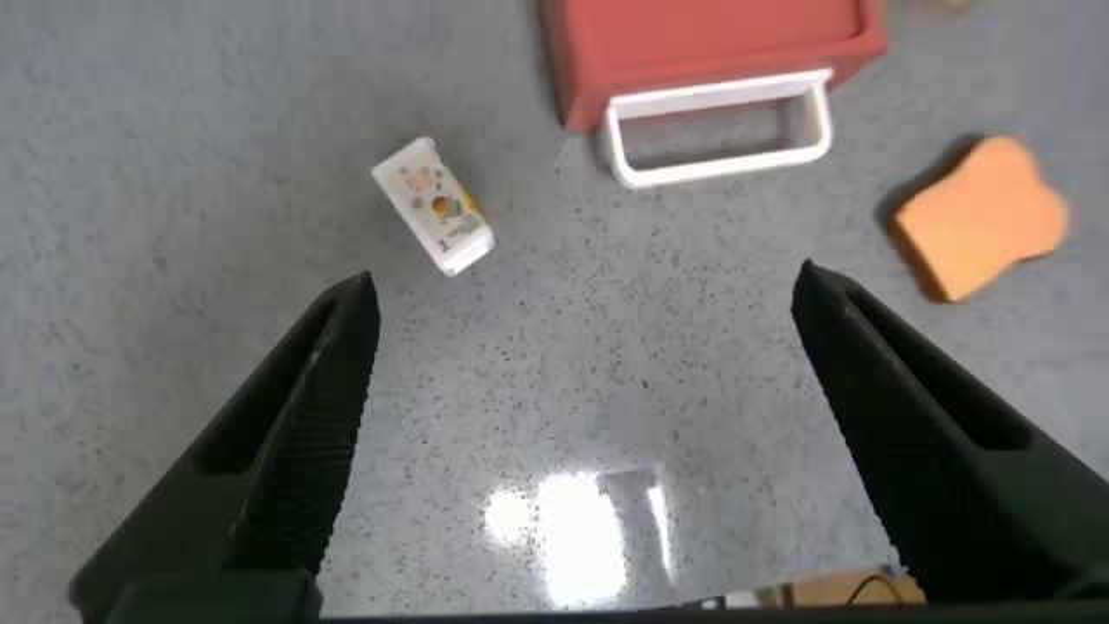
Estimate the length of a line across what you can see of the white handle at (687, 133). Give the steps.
Real size ≈ 15.1 cm
Edge pixels: (608, 144), (828, 115)
Size in the image = sqrt((828 - 608)^2 + (144 - 115)^2) = 222 px
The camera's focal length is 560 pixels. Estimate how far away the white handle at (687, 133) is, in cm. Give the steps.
Depth = focal length * real size / size in the image = 560 * 15.1 / 222 = 38.1 cm
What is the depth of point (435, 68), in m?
0.394
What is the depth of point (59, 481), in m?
0.357
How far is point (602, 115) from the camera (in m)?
0.371
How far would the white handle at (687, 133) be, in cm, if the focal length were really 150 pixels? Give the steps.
Depth = focal length * real size / size in the image = 150 * 15.1 / 222 = 10.2 cm
